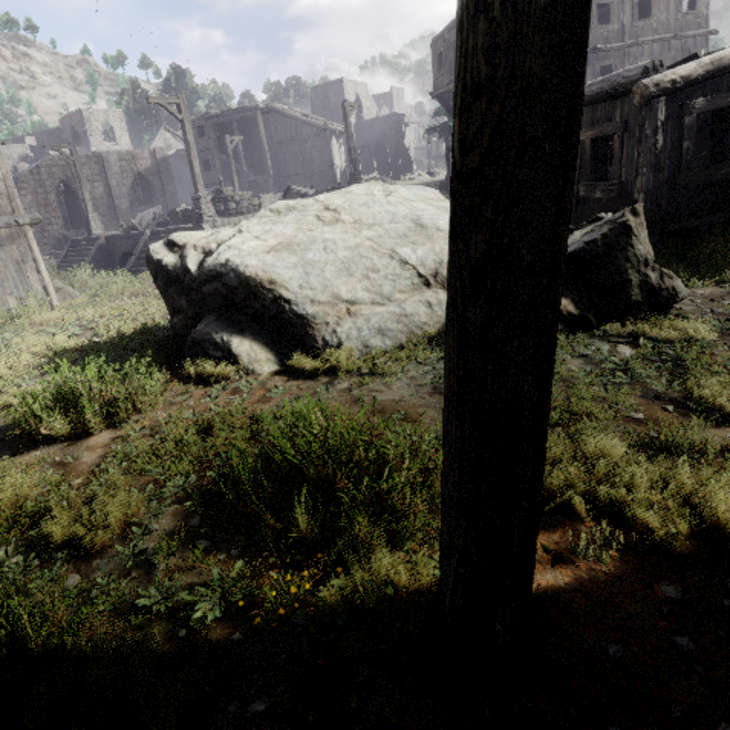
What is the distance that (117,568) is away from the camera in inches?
135

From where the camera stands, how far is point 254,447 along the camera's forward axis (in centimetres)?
443

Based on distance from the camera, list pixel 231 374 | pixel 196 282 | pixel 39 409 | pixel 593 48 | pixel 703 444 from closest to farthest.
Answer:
1. pixel 703 444
2. pixel 39 409
3. pixel 231 374
4. pixel 196 282
5. pixel 593 48

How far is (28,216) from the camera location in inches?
499

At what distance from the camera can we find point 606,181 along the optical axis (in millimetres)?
10453

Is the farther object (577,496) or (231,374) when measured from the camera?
(231,374)

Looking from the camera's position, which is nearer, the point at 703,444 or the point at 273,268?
the point at 703,444

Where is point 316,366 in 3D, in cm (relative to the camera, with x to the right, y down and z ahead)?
(-65, 1, 632)

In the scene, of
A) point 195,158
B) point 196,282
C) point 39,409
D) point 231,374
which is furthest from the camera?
point 195,158

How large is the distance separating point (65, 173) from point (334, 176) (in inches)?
858

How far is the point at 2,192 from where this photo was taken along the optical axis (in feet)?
40.0

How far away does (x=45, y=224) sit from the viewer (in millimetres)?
35368

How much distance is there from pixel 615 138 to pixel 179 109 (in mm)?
14704

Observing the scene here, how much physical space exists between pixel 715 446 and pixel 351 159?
24.3 metres

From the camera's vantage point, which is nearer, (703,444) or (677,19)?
(703,444)

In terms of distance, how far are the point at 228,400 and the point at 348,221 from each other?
4.03 meters

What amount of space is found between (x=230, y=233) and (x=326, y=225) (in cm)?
165

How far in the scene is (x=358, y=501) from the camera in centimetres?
345

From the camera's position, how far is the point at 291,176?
41.4 meters

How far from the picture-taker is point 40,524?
12.0 feet

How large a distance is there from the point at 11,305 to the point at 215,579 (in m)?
13.5

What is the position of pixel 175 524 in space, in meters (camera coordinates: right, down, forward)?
(-1.49, 1.24, 3.83)

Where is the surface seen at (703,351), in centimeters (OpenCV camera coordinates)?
(361, -17, 563)
